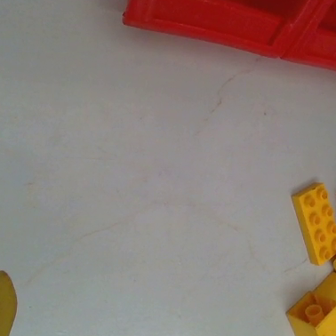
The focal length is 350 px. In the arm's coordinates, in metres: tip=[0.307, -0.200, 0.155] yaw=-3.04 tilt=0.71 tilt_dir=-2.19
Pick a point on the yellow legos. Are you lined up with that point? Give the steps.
Yellow legos: pixel (317, 223)
Going straight down, the gripper lands at: (78, 230)
Offset right in the image: about 0.191 m
Offset up in the image: about -0.008 m
Image right, in the arm's axes = (cos(yaw), sin(yaw)) = (cos(-3.04), sin(-3.04)) = (-0.995, -0.101)
Image up, in the arm's axes = (-sin(yaw), cos(yaw)) = (0.101, -0.995)
Move = offset right * image right + offset up * image up = 0.191 * (-0.995, -0.101) + (-0.008) * (0.101, -0.995) = (-0.191, -0.011) m
Goal = tip + move = (0.307, -0.200) + (-0.191, -0.011) = (0.116, -0.211) m
Length of the move = sqrt((-0.191)^2 + (-0.011)^2) = 0.191 m
Lined up (within 0.02 m)? 0.191 >= 0.02, so no
